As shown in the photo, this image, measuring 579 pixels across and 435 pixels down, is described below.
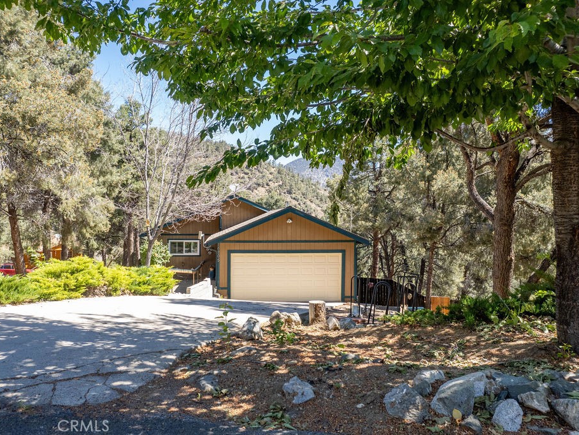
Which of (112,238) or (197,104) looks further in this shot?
(112,238)

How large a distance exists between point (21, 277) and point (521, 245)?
1564cm

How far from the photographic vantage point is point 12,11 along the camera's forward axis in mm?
11001

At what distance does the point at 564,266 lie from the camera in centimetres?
435

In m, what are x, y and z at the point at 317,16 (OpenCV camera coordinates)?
(0.26, -1.85, 3.68)

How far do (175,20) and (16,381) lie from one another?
4389 mm

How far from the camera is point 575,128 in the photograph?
443 centimetres

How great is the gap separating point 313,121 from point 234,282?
443 inches

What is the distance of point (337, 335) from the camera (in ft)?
19.6

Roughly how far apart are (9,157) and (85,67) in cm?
1109

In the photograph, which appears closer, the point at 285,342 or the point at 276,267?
the point at 285,342

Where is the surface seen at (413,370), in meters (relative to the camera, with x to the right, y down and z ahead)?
(1.26, 1.56, 4.11)

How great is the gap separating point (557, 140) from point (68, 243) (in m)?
18.8

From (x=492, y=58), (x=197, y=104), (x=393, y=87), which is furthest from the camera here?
(x=197, y=104)

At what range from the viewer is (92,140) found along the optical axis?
13.2 metres

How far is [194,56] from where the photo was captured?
170 inches

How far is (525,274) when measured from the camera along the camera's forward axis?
16256 millimetres

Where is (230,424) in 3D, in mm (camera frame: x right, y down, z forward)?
(-499, 1736, 3323)

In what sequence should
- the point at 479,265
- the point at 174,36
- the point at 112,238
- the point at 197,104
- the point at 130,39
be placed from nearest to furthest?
the point at 174,36 < the point at 130,39 < the point at 197,104 < the point at 479,265 < the point at 112,238

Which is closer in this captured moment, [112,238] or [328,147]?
[328,147]

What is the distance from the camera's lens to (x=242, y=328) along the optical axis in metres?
6.09

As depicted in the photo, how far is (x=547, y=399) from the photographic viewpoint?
129 inches

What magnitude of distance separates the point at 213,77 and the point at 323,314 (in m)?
4.48
